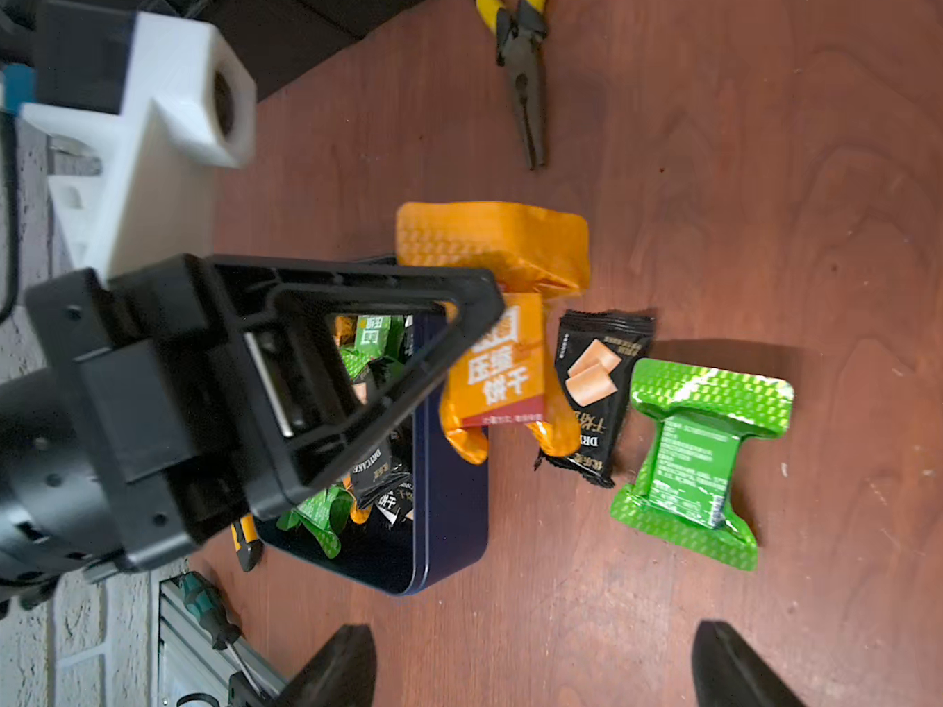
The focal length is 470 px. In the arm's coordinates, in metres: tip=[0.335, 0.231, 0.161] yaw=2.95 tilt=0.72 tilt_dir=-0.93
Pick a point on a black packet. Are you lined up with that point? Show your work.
Black packet: pixel (625, 332)
Spot straight below the gripper: (709, 512)
Error right in the image: about -0.045 m
Error up in the image: about 0.078 m
Image right, in the arm's axes = (cos(yaw), sin(yaw)) = (cos(2.95), sin(2.95)) = (-0.982, 0.190)
Image up, in the arm's axes = (-sin(yaw), cos(yaw)) = (-0.190, -0.982)
Move = error right * image right + error up * image up = -0.045 * (-0.982, 0.190) + 0.078 * (-0.190, -0.982) = (0.029, -0.085) m
New position = tip + move = (0.335, 0.231) + (0.029, -0.085) = (0.364, 0.146) m
Length of the move = sqrt(0.029^2 + (-0.085)^2) = 0.090 m
Lined up (within 0.02 m)? 0.090 >= 0.02, so no
